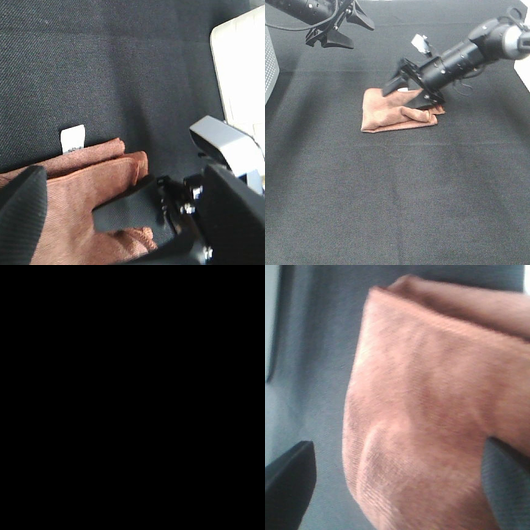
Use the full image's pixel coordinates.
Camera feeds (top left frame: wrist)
offset fingertips→the towel @ (83, 188), gripper frame, all three axes
Give it in m.
=> 0.038 metres to the left; 0.109 metres down; 0.151 metres forward.
